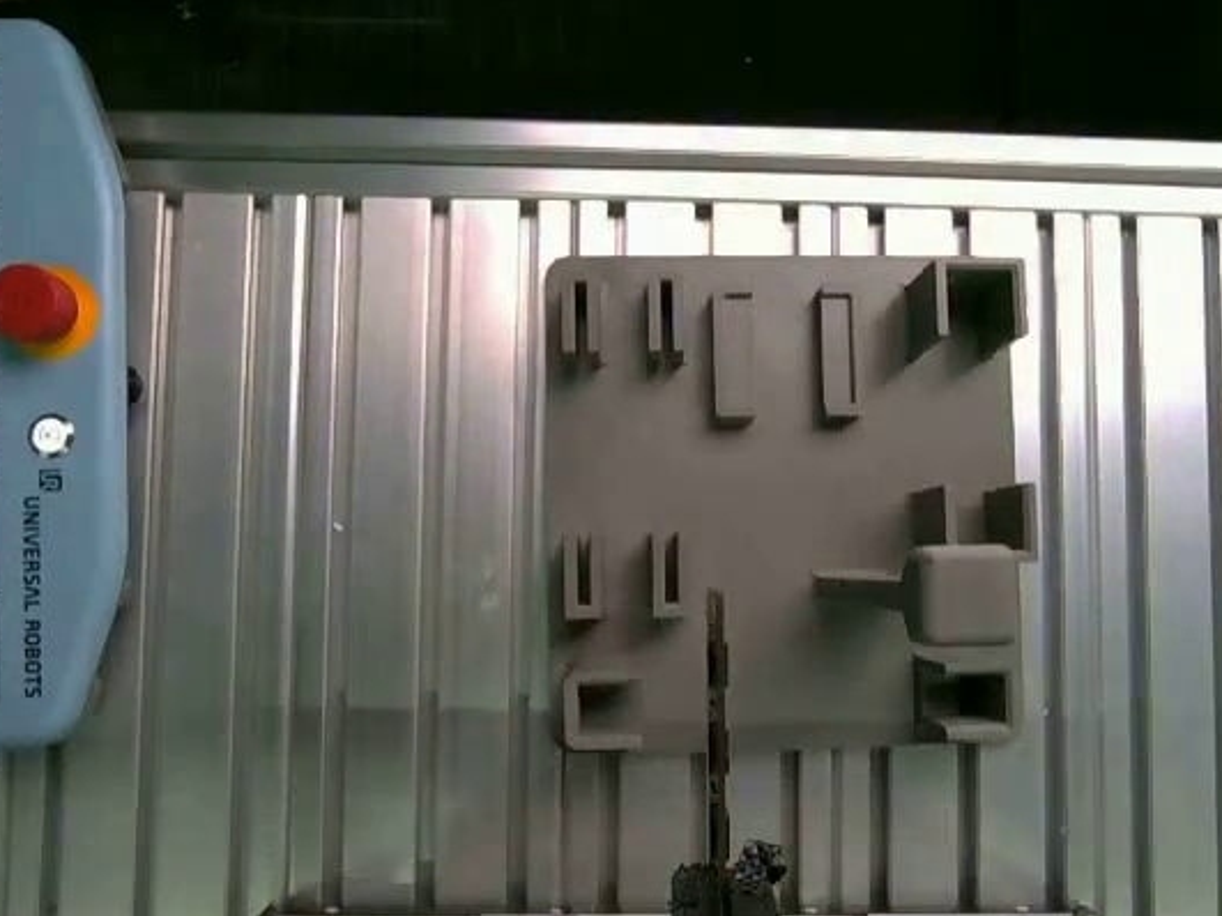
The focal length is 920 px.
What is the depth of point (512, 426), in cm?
40.2
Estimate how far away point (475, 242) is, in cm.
40.6
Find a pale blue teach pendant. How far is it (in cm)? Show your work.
Pixel: (21, 399)
Edges: (28, 21), (28, 746)
Apparent size = 746 - 21 = 725 px
Real size: about 29.2 cm
Depth = focal length * real size / apparent size = 920 * 29.2 / 725 = 37.1 cm
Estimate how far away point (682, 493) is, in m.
0.398
